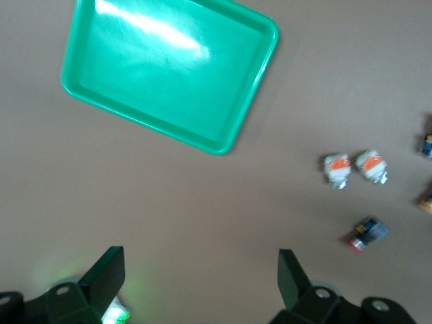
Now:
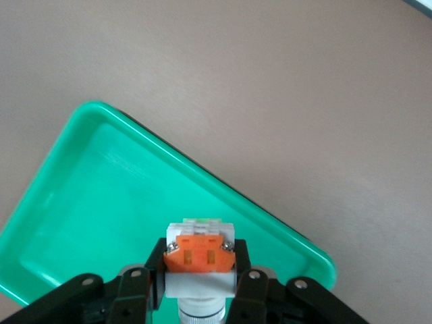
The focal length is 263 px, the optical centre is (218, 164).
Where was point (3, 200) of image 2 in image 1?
[56, 41]
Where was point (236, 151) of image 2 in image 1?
out of view
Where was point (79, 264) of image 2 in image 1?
[117, 75]
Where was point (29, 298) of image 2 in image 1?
[92, 99]
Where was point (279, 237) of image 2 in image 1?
[240, 19]
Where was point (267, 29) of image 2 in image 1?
out of view
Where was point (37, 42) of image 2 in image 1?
out of view
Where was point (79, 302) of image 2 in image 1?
on the gripper
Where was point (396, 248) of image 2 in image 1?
[321, 9]
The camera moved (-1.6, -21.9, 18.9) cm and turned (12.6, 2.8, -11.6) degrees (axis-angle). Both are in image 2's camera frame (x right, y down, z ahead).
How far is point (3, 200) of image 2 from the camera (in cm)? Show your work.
Match in image 1: (56, 41)
Lens distortion: small
Without the rotation = (56, 41) rotated by (-12.6, -2.8, 11.6) degrees = (74, 75)
Parallax in y = 75 - 200 = -125 px
Pixels from centre = 75 - 164 = -89 px
Depth = (focal length * move down - pixels from centre * move ahead) / parallax = (263 * (-21.9) - (-89) * 18.9) / (-125) = (-5759.7 - (-1682.1)) / (-125) = -4077.6 / (-125) = 32.6 cm
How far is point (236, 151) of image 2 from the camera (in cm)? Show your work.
Match in image 1: out of view, so can't triangulate
Depth: about 29.9 cm
